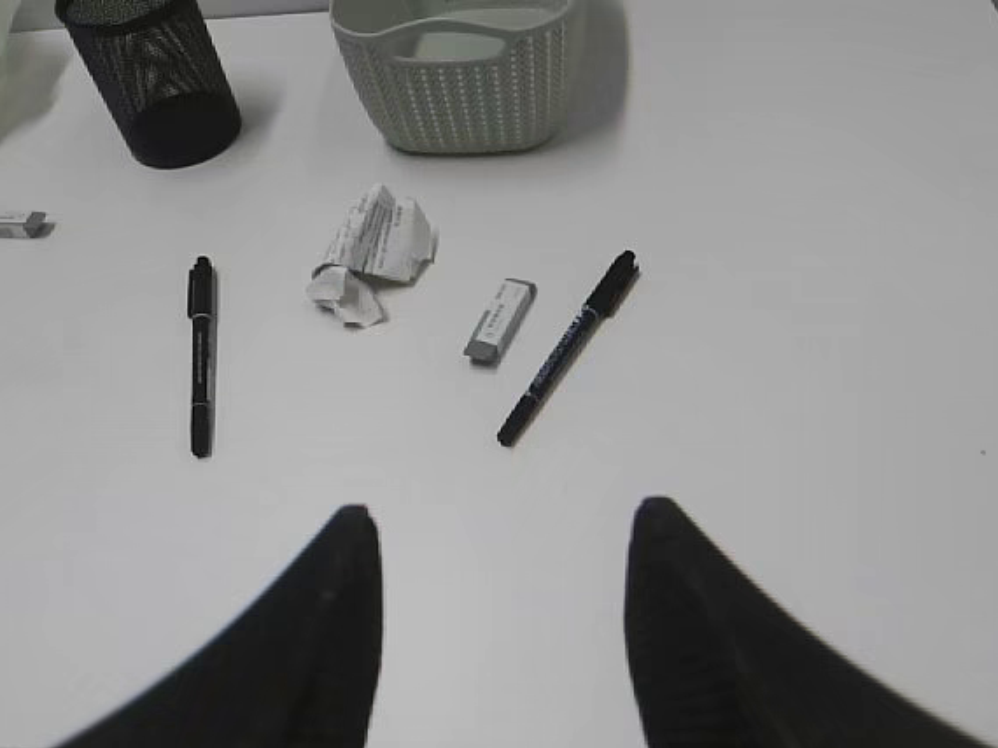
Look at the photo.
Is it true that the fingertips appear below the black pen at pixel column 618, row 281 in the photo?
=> yes
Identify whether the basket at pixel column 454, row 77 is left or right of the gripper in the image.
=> left
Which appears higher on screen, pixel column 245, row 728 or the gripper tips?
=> the gripper tips
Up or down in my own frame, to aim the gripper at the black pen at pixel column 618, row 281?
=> down
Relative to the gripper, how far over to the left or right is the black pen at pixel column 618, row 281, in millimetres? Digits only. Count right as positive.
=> 66
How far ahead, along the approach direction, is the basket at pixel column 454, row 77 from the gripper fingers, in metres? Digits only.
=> 0.418
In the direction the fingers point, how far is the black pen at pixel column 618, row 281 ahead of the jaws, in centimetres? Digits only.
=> 33.5
